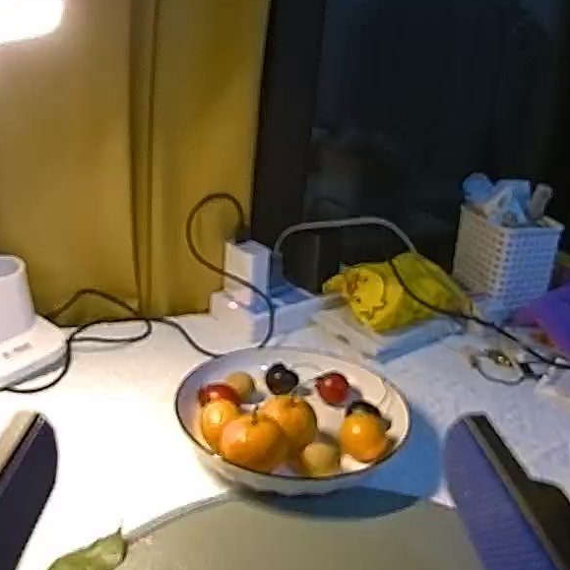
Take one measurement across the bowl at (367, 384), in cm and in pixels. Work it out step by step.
True size ≈ 17.3 cm
Edges: (176, 406), (406, 437)
Apparent size = √((406 − 176)² + (437 − 406)²) = 232 px
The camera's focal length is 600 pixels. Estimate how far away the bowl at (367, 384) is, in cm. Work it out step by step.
Distance = focal length × true size ÷ apparent size = 600 × 17.3 ÷ 232 = 44.7 cm
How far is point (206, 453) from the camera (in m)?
0.379
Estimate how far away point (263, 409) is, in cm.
41.8
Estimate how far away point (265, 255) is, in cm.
59.6
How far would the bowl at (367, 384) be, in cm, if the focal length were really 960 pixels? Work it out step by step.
Distance = focal length × true size ÷ apparent size = 960 × 17.3 ÷ 232 = 71.6 cm
